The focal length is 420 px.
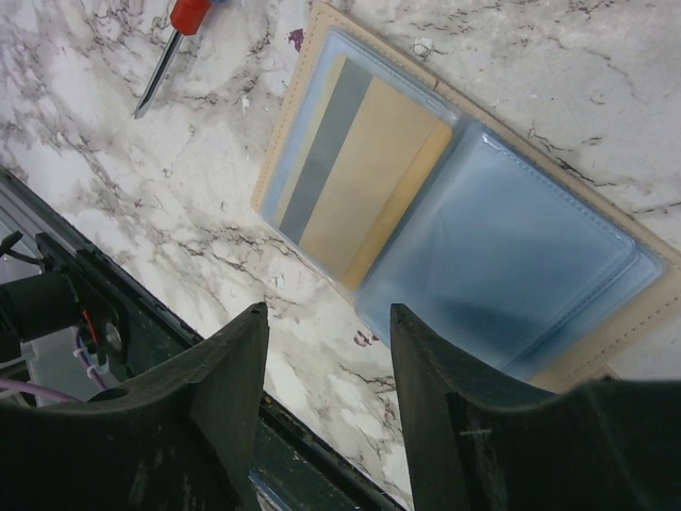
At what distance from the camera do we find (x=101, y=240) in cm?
38.2

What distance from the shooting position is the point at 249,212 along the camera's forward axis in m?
0.23

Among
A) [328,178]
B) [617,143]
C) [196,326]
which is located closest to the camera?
[617,143]

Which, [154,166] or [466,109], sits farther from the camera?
[154,166]

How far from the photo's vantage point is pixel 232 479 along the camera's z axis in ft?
0.33

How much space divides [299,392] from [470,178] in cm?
17.0

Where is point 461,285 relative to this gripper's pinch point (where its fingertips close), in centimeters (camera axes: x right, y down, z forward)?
(4.8, -1.0, 0.2)

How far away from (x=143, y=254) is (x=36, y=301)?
0.526 feet

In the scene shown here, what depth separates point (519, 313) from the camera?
0.14m

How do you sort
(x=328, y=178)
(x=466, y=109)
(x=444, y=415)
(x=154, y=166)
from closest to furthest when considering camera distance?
(x=444, y=415)
(x=466, y=109)
(x=328, y=178)
(x=154, y=166)

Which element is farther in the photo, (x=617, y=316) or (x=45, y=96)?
(x=45, y=96)

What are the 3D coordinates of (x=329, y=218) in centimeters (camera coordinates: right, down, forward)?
(-0.6, -1.7, 18.2)

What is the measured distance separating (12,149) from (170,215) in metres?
0.34

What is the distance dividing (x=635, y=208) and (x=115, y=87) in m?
0.31

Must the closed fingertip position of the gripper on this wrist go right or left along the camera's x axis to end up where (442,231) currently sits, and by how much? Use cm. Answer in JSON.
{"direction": "right", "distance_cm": 4.1}

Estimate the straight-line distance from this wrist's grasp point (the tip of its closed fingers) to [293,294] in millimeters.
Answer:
82

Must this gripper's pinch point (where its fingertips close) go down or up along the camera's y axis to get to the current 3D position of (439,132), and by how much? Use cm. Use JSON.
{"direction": "up", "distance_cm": 6.2}

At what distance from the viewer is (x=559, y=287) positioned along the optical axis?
130 millimetres

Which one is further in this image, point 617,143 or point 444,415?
point 617,143

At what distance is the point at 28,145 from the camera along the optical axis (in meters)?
0.44

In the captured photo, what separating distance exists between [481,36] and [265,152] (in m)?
0.12

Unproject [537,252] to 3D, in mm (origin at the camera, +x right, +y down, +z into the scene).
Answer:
(61, -2, 131)

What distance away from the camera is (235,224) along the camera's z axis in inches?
9.58

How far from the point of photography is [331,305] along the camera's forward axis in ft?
0.69

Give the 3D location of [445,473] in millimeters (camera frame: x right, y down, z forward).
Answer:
(16, 35, 67)

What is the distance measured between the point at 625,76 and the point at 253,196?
0.16 meters

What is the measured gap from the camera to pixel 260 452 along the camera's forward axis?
1.000 ft
